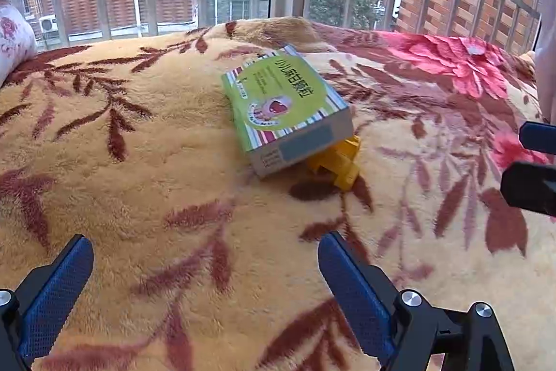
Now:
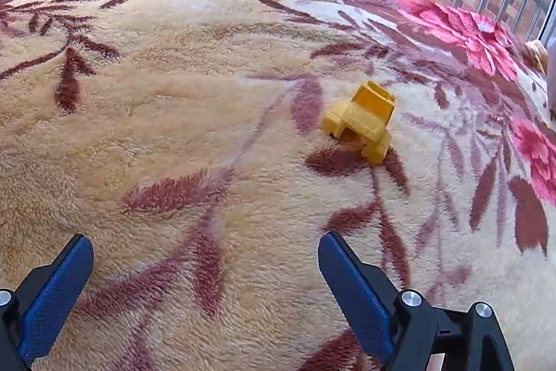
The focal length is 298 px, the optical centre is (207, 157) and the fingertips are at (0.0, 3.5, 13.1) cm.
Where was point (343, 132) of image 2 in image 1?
[319, 169]
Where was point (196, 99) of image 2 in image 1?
[211, 148]
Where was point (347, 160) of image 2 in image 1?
[322, 188]
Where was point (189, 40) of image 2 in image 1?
[205, 100]
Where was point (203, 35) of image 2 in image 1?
[216, 95]
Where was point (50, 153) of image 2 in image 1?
[110, 189]
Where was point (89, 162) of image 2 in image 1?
[139, 195]
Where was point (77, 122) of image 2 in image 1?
[127, 168]
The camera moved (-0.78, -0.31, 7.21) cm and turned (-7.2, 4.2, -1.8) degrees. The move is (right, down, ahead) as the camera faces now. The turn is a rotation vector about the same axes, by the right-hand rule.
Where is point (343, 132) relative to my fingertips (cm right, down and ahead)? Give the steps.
Same point in image 1: (319, 169)
Lens distortion: small
Corrected for the turn = (319, 169) rotated by (7.2, -4.2, 1.8) degrees = (295, 135)
Parallax in x = 295 - 343 = -48 px
Pixels from centre = 295 - 207 = 88 px
Depth = (focal length * move right - pixels from centre * move ahead) / parallax = (298 * (-0.78) - 88 * 7.21) / (-48) = (-232.44 - 634.48) / (-48) = -866.92 / (-48) = 18.1 cm
Right of the camera: about 8.9 cm
Down from the camera: about -1.6 cm
From the fingertips = (right, down, depth) - fingertips = (8.9, -1.6, 18.1) - (0.0, 3.5, 13.1) = (8.9, -5.1, 5.0) cm
Between the fingers? no
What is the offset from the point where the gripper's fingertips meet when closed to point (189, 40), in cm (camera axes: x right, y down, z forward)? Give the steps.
Same point in image 1: (205, 100)
Lens distortion: too large to triangulate
Estimated depth: about 23.8 cm
Right of the camera: about -1.6 cm
Down from the camera: about -9.9 cm
From the fingertips = (right, down, depth) - fingertips = (-1.6, -9.9, 23.8) - (0.0, 3.5, 13.1) = (-1.6, -13.4, 10.7) cm
Between the fingers? no
